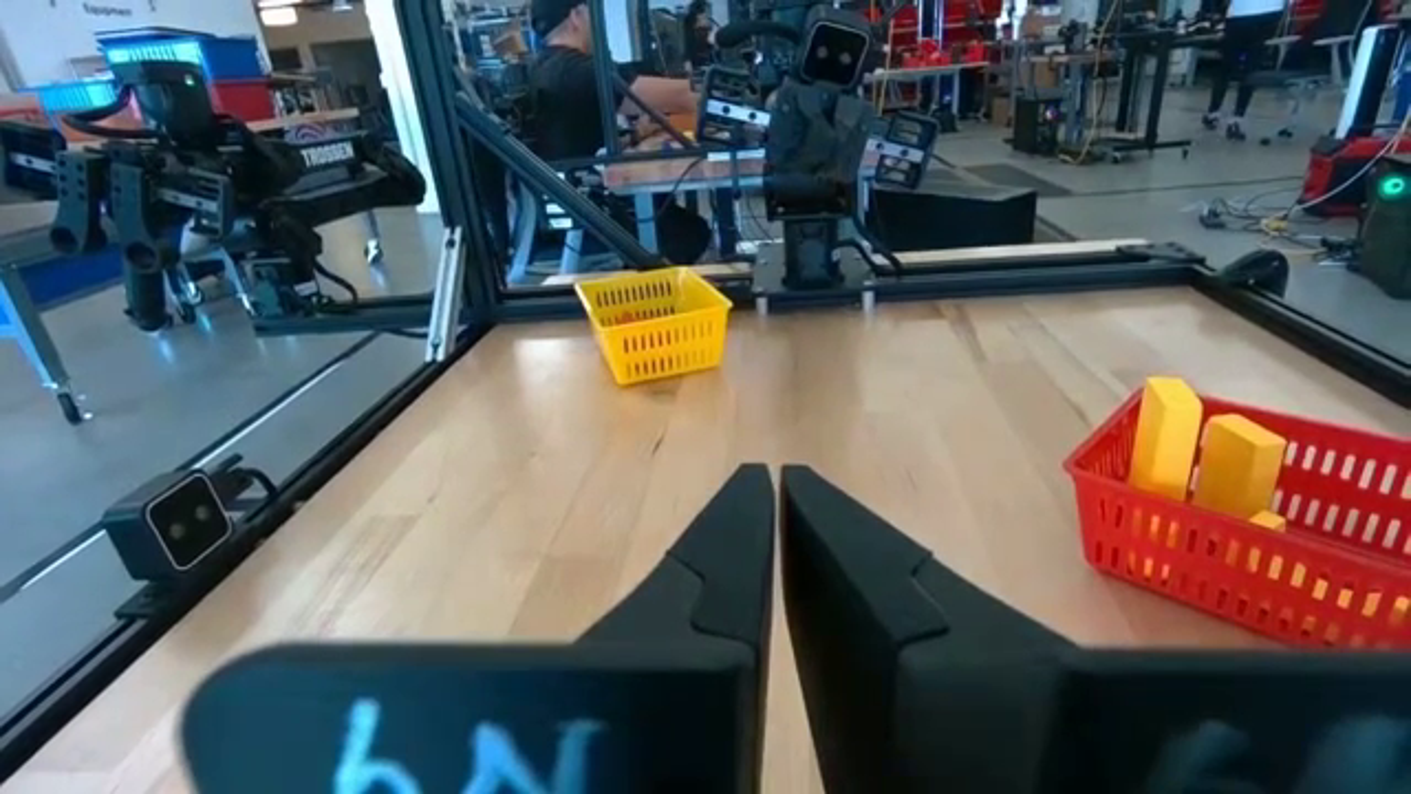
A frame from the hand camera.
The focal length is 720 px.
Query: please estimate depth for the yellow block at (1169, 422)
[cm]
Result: Roughly 29.8cm from the viewpoint.
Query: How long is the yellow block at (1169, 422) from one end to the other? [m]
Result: around 0.050m
